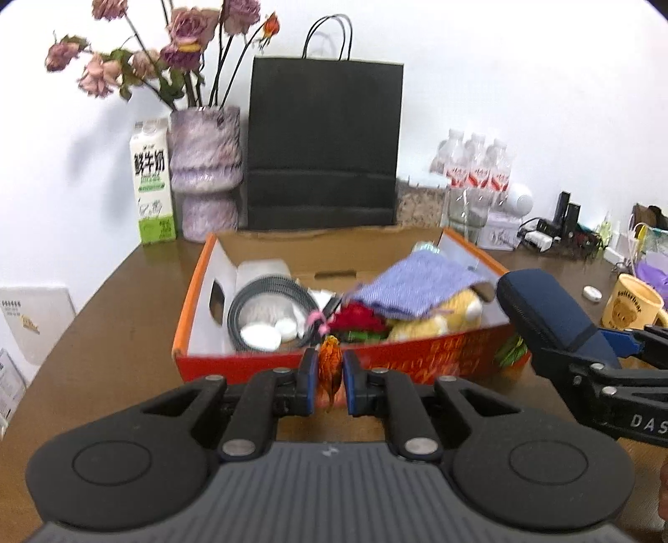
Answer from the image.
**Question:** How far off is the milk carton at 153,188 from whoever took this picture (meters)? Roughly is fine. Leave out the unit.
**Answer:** 0.49

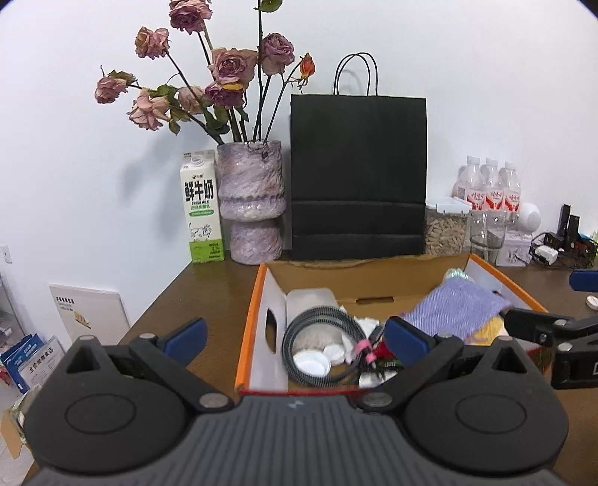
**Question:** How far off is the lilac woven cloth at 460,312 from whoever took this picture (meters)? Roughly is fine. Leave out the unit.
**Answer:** 0.26

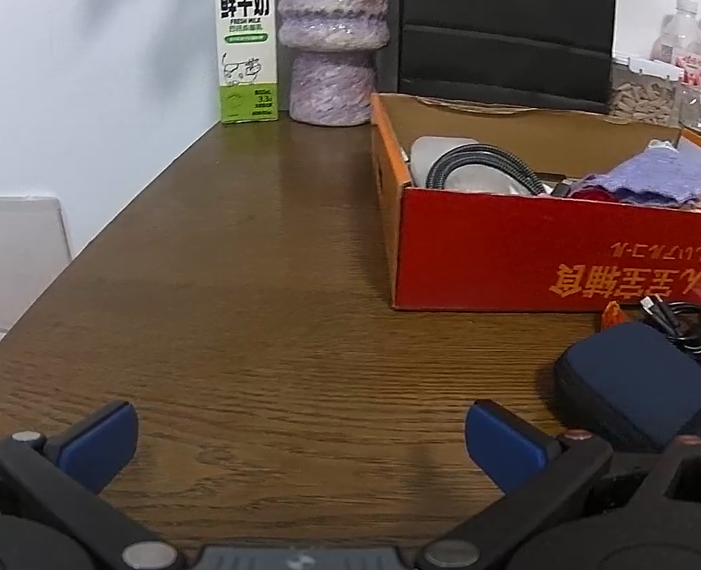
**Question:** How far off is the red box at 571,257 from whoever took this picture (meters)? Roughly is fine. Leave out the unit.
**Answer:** 0.26

